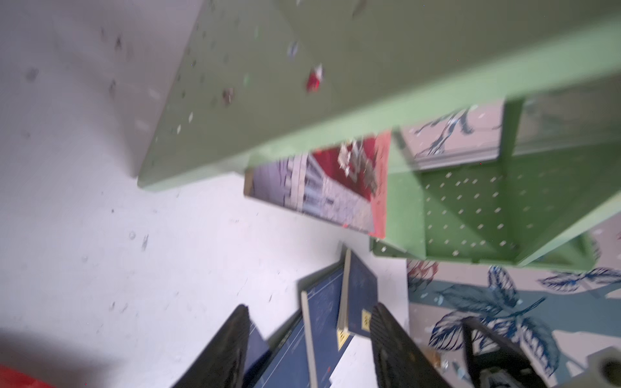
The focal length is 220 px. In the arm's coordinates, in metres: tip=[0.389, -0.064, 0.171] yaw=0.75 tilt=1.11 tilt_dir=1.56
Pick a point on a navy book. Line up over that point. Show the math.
Navy book: at (326, 342)
Going straight down, the gripper lands at: (159, 281)
Gap right in the image ≈ 0.234 m
Gap up in the image ≈ -0.108 m
Image right, in the arm's axes = (cos(yaw), sin(yaw)) = (cos(0.75), sin(0.75)) = (0.732, 0.682)
Image up, in the arm's axes = (-sin(yaw), cos(yaw)) = (-0.682, 0.732)
Move = gap right × image right + gap up × image up = 0.234 × (0.732, 0.682) + (-0.108) × (-0.682, 0.732) = (0.245, 0.081) m
New position = tip + move = (0.389, -0.064) + (0.245, 0.081) = (0.634, 0.017) m
Distance to move = √(0.245² + 0.081²) = 0.258 m
Lined up before the move (within 0.02 m)? 0.258 ≥ 0.02, so no
